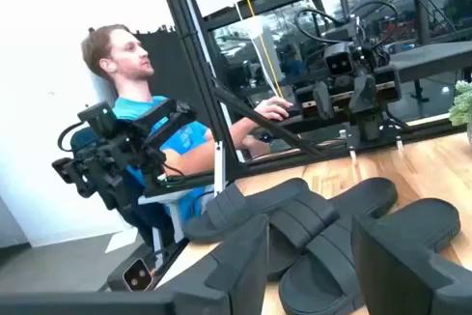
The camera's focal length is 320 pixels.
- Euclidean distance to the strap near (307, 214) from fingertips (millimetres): 306
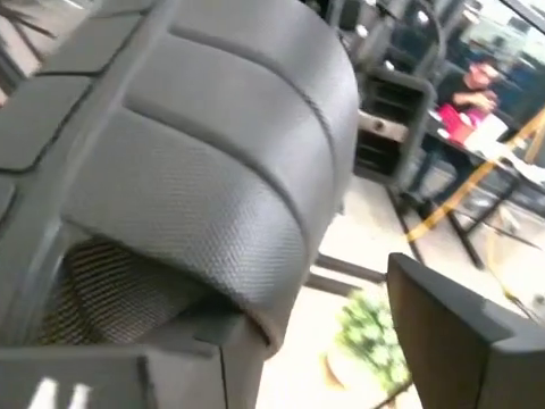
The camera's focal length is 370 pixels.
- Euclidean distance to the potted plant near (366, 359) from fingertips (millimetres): 382
